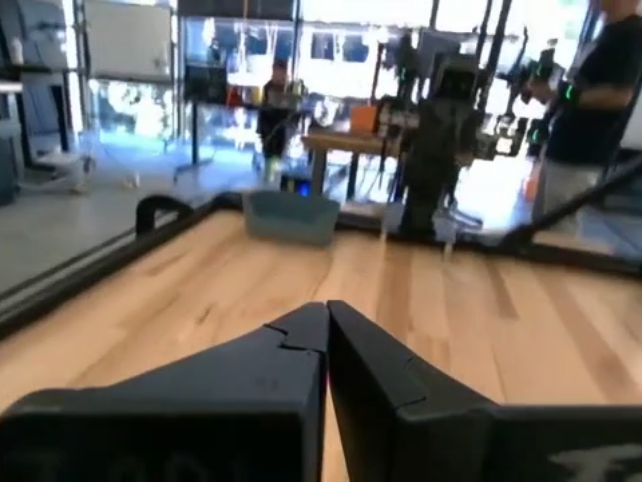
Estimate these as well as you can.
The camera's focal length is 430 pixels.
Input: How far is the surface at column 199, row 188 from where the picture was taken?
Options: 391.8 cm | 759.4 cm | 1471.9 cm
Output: 391.8 cm
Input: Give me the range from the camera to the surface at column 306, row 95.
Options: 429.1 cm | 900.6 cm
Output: 429.1 cm
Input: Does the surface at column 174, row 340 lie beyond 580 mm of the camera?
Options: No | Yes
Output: No
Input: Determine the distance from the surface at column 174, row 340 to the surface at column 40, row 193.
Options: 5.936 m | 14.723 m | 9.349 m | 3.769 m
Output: 3.769 m
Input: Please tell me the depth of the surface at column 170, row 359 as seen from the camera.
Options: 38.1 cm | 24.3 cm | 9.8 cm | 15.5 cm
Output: 38.1 cm
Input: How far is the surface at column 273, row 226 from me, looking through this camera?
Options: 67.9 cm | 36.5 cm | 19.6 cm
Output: 67.9 cm
